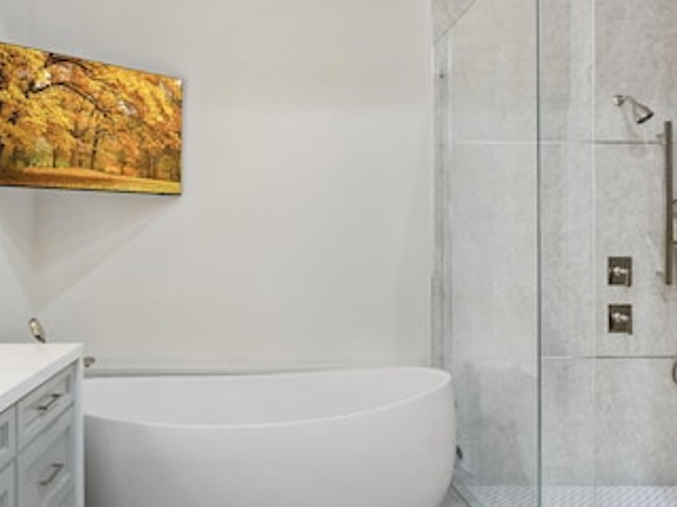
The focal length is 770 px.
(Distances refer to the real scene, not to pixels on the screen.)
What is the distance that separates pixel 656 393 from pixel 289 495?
212cm

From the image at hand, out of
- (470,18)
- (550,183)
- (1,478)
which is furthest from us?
(470,18)

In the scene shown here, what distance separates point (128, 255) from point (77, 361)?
51.5 inches

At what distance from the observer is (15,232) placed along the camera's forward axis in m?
3.34

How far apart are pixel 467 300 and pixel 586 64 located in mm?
1362

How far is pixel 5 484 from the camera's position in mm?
1688

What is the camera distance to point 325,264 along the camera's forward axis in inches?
151

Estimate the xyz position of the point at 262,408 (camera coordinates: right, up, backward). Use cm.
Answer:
(-36, -72, -358)

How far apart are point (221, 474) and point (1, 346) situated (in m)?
0.86

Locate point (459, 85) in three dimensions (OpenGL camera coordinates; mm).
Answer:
(533, 758, -3581)

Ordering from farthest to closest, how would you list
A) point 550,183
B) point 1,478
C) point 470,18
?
1. point 470,18
2. point 550,183
3. point 1,478

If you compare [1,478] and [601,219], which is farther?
[601,219]

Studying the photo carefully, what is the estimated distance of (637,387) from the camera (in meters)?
3.96

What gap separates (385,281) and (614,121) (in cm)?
135

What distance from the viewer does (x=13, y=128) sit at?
3.04 m

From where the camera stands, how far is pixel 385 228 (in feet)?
12.7

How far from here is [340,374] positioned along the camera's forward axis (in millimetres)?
3637

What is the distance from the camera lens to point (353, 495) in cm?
275

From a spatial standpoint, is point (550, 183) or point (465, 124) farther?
point (465, 124)

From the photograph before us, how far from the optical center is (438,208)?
3.87 metres

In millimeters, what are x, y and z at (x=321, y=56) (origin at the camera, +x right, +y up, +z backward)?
(-92, 976, -3820)

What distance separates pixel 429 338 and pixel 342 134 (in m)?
1.09

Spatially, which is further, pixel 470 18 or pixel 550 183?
pixel 470 18
